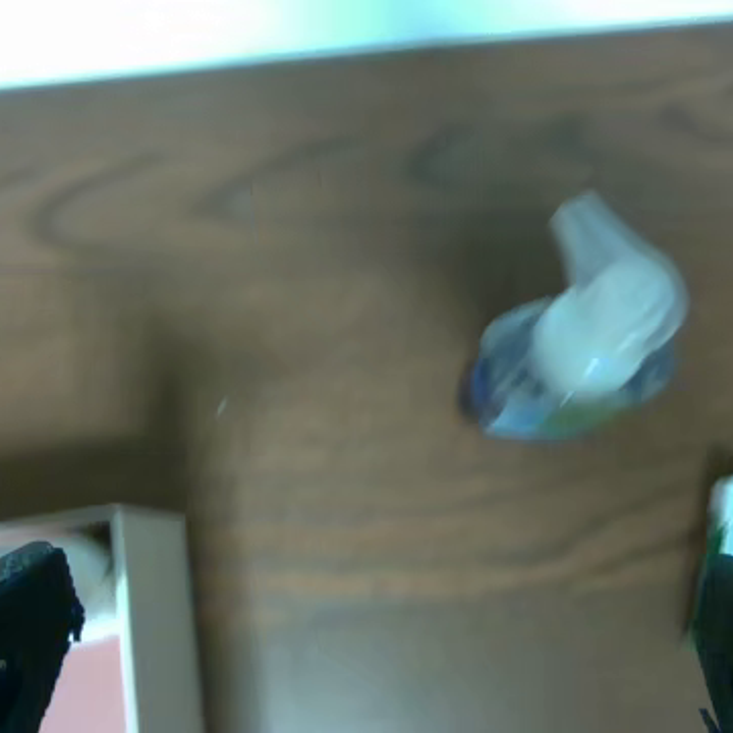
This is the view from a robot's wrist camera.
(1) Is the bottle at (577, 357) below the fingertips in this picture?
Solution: No
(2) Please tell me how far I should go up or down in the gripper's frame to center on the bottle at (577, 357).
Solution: 3.0 cm down
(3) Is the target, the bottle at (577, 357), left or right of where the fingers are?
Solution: Right
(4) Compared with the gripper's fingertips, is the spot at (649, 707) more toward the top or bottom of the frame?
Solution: Bottom
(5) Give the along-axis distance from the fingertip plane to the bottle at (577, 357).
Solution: 15.6 cm
